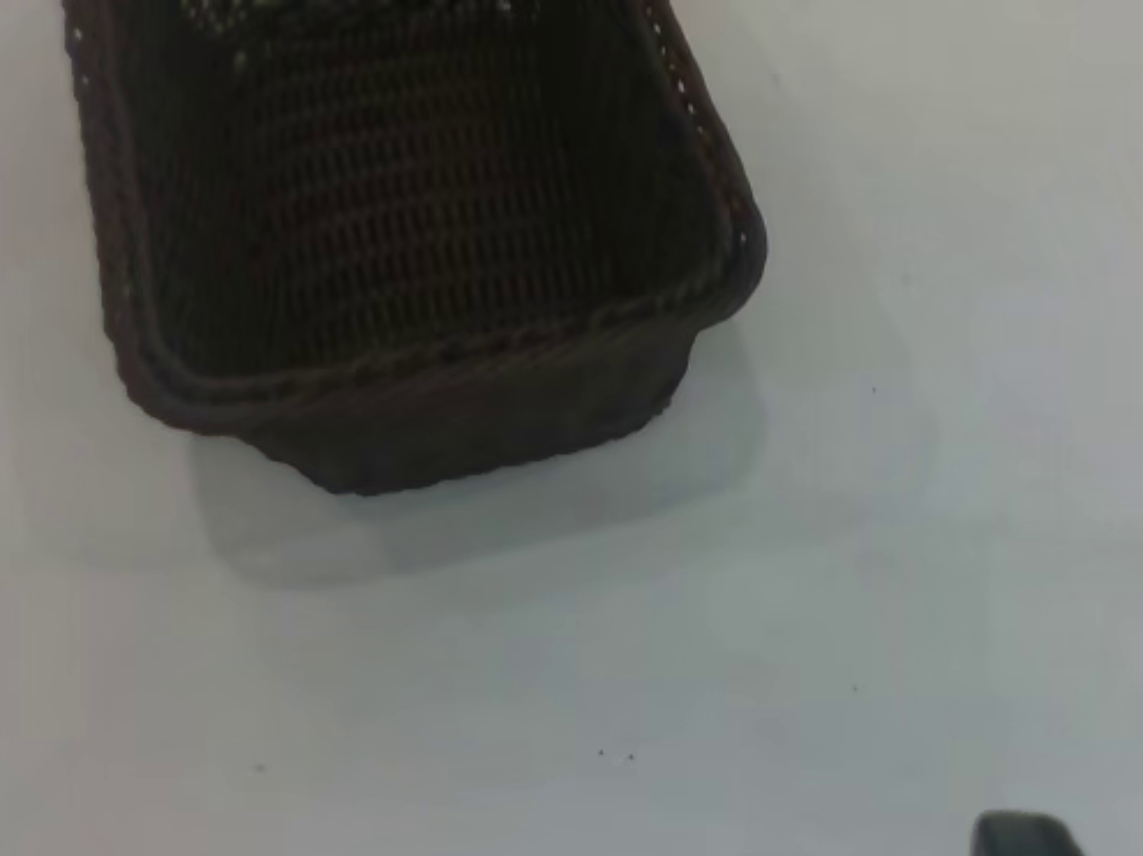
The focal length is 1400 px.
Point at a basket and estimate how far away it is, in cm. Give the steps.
Position in the image: (449, 381)
Endpoints: (95, 248), (765, 248)
Apparent size = 765 - 95 = 670 px
True size: about 19.8 cm
Depth = focal length * true size / apparent size = 1400 * 19.8 / 670 = 41.4 cm
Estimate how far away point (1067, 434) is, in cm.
52.7
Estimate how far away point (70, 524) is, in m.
0.491
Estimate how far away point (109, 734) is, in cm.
45.3
